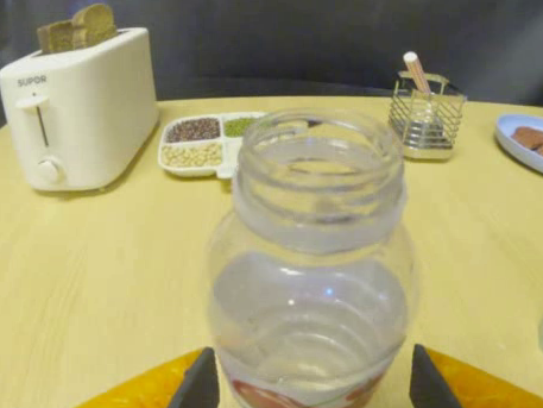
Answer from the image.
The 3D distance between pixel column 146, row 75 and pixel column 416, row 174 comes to 0.372 meters.
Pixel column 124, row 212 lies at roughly 0.374 meters from the camera.
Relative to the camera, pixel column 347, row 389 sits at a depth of 0.109 meters.
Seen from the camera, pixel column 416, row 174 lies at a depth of 0.436 meters.
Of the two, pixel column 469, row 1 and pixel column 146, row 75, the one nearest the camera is pixel column 146, row 75.
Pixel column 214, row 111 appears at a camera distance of 0.587 meters.
